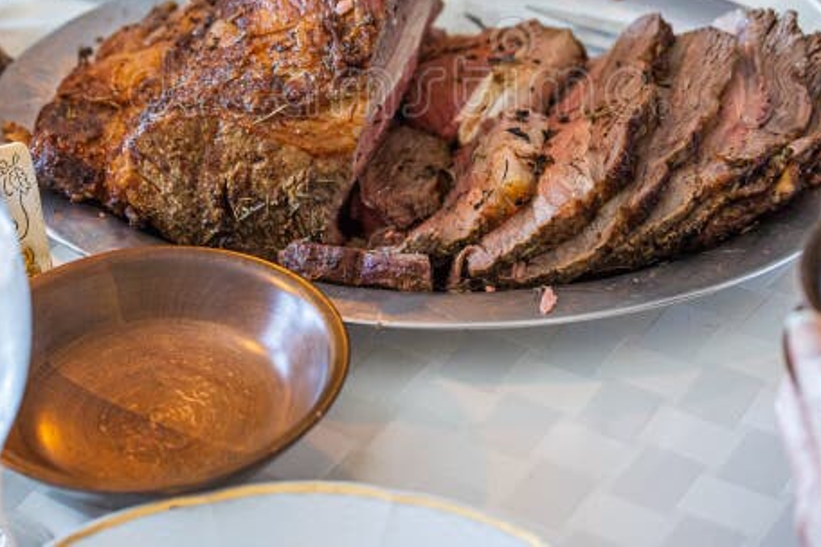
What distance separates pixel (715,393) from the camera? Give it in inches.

44.2 in

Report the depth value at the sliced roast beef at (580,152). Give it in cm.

115.2 cm

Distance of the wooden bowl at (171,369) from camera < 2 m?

yes

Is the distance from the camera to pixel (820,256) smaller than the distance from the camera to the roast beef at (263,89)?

yes

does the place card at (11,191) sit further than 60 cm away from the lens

yes

